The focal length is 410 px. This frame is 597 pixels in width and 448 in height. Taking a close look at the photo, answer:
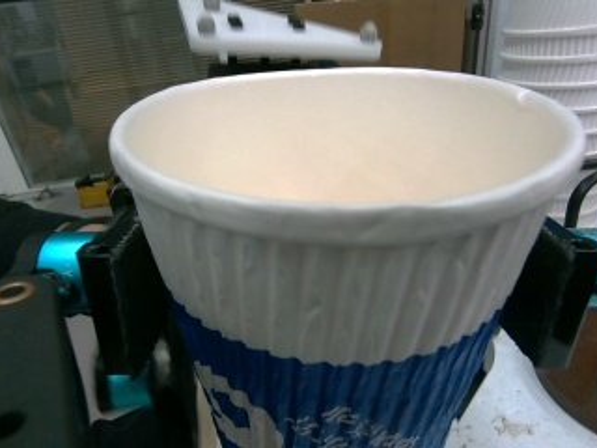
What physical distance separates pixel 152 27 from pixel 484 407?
2543mm

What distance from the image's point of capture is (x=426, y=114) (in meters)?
0.110

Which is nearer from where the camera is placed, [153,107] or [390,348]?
[390,348]

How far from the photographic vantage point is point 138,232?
83 mm

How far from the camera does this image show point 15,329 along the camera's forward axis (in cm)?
5.9

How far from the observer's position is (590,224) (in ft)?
0.958

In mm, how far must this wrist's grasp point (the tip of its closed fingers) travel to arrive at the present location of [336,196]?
20

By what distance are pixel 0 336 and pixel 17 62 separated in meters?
2.786

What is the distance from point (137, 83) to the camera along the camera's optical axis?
7.853ft

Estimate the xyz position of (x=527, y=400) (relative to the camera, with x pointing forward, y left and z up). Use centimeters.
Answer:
(25.8, -14.4, -11.2)

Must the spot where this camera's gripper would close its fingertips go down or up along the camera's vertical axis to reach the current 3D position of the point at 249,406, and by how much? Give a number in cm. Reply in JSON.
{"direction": "down", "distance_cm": 2.8}

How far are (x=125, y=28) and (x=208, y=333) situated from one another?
2623 millimetres

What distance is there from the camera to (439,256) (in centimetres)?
5.5

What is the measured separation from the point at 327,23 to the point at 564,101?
5.389 ft

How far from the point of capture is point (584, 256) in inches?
3.06

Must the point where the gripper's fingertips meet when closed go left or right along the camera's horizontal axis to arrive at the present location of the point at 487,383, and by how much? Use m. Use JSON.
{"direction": "right", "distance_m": 0.120}

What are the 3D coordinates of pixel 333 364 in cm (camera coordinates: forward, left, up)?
(6.4, -0.5, -2.2)

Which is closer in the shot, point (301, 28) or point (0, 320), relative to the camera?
point (0, 320)

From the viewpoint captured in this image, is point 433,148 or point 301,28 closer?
point 433,148

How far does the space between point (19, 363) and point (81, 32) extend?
267.1cm

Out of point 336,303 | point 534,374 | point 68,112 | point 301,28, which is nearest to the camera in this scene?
point 336,303

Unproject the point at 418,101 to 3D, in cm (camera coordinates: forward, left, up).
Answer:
(11.1, -3.3, 3.3)

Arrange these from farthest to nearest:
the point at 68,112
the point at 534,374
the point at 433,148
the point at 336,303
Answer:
the point at 68,112 > the point at 534,374 > the point at 433,148 > the point at 336,303

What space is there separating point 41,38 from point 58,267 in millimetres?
2699

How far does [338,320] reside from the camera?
5.9 cm

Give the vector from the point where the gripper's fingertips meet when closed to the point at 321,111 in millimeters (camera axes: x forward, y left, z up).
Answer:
(8, -1, 40)

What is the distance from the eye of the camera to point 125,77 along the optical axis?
2364mm
